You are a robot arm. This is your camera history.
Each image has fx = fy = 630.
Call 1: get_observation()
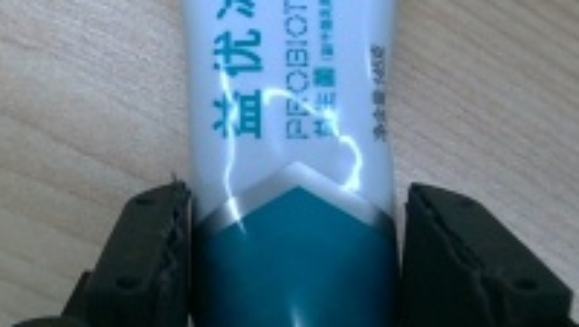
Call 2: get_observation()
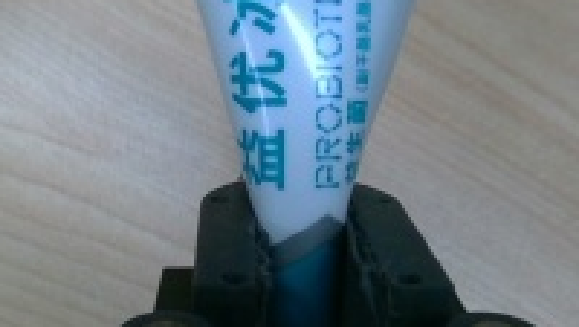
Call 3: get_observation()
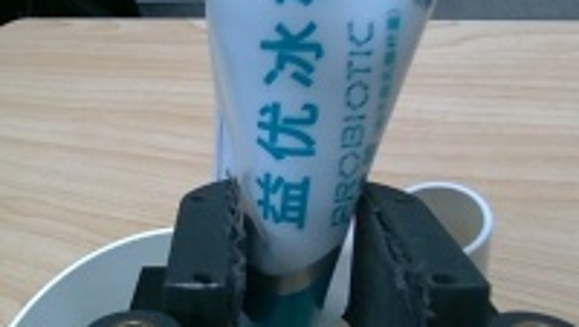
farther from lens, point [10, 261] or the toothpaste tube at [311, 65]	Point [10, 261].
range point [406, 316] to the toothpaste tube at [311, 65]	32 mm.
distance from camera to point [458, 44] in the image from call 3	348 mm.
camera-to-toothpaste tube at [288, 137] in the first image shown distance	101 mm.
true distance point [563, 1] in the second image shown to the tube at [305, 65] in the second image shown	152 mm.
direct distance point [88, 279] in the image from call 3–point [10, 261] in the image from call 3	174 mm.
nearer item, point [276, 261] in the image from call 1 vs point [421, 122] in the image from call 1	Point [276, 261] in the image from call 1.
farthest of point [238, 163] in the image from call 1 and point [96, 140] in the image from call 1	Point [96, 140] in the image from call 1.
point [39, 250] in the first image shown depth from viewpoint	116 mm.
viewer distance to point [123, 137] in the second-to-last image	182 mm.
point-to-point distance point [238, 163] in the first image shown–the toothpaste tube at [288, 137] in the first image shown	15 mm.
